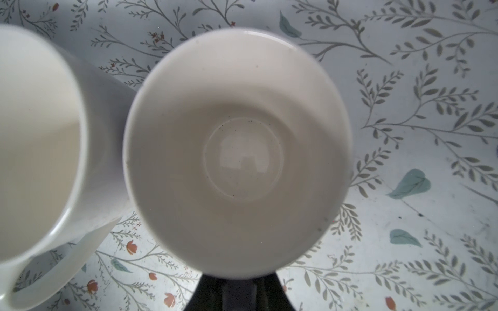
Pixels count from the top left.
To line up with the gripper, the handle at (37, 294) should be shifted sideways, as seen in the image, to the right.
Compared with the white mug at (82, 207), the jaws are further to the right in the image.
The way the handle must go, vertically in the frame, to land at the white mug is up.
